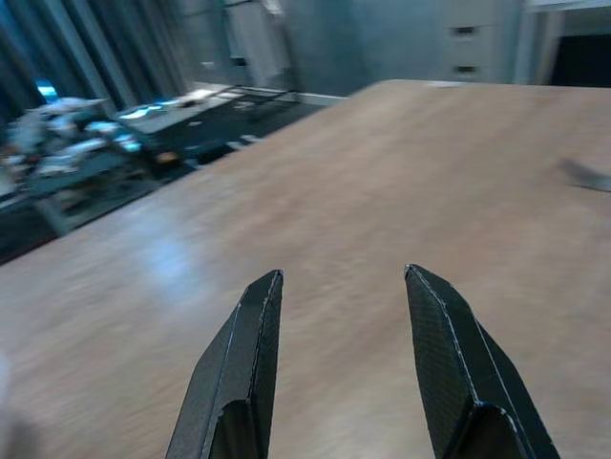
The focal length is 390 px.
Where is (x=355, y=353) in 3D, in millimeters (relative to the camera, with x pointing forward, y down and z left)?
(231, 75, -28)

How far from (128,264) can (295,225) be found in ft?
0.562

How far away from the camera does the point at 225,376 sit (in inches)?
2.67

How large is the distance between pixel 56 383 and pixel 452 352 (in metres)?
0.300

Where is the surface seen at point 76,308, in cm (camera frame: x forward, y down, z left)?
(34.4, 7.2, 20.8)

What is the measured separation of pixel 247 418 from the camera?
0.217ft

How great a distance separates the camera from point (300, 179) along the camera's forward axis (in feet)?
1.460

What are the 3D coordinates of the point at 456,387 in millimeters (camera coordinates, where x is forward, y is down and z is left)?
(71, 29, -27)

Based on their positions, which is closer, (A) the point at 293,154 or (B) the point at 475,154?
(B) the point at 475,154

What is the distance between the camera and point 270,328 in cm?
8.6

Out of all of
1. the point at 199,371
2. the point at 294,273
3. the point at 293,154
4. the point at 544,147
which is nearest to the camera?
the point at 199,371

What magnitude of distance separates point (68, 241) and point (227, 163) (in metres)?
0.222

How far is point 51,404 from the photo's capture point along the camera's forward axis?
0.257 meters

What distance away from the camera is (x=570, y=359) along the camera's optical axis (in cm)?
19.7

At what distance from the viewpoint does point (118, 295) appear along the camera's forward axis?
0.344 metres

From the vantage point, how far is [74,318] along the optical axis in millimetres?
332

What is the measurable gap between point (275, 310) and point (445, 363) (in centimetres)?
3.9

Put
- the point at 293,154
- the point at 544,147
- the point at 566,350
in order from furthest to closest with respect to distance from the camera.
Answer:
the point at 293,154 > the point at 544,147 > the point at 566,350

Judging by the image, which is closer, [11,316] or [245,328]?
[245,328]

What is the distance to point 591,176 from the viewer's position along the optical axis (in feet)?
1.048

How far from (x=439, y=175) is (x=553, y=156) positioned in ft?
0.337

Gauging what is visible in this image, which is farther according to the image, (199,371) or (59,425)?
(59,425)

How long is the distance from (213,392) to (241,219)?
1.123 feet
